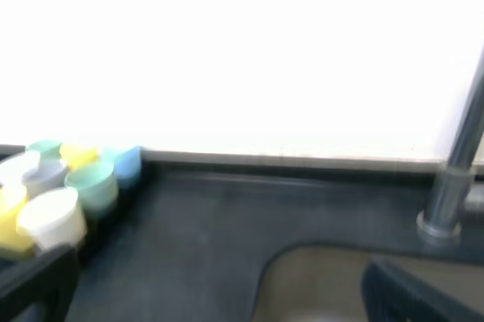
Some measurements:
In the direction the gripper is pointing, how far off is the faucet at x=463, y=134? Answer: 24.1 centimetres
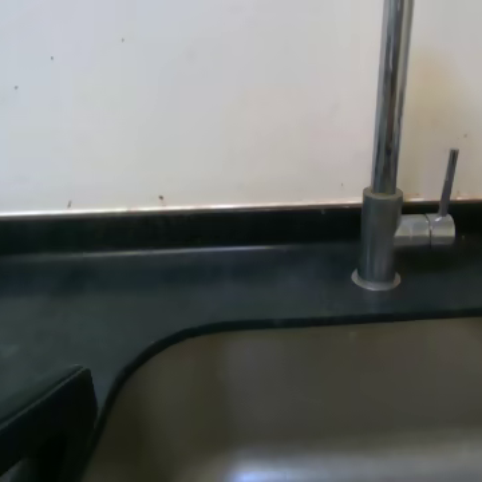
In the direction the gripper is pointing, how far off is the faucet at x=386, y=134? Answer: 30.4 centimetres
